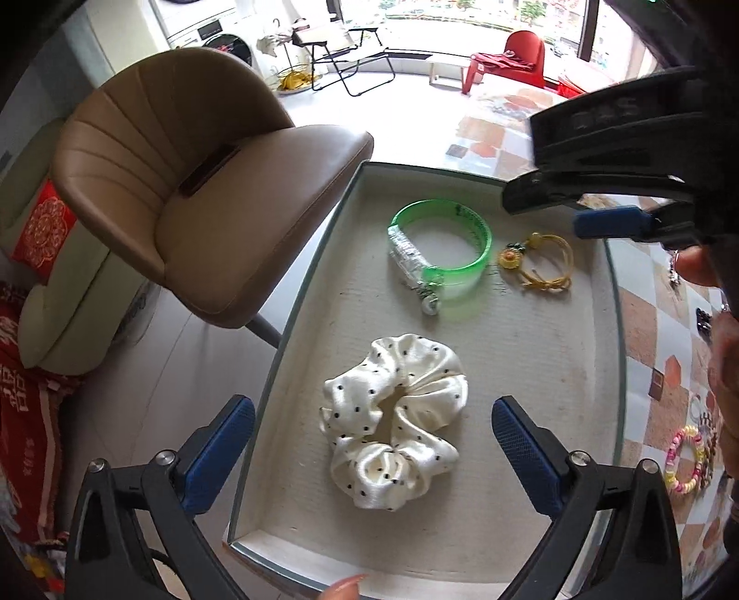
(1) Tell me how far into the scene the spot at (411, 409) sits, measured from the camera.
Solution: 14.4 cm.
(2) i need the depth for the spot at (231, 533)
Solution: 11.5 cm.
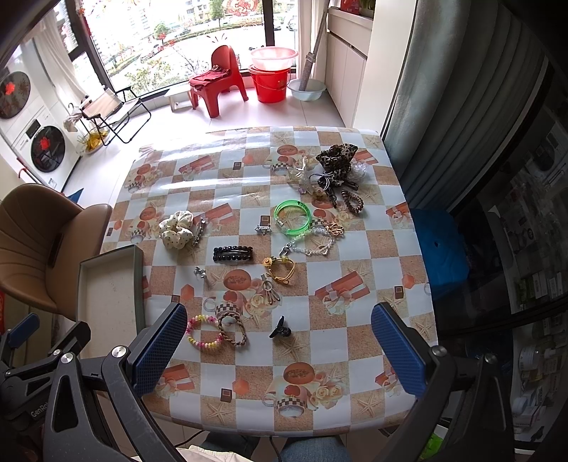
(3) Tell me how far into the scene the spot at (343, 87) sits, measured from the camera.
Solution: 114.6 cm.
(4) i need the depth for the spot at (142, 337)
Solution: 8.0 cm.
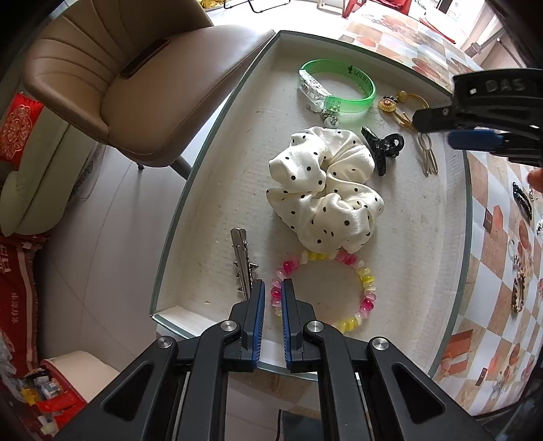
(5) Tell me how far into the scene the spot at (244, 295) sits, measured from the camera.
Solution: 13.9 cm.
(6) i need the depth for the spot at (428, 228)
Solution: 14.5 cm.
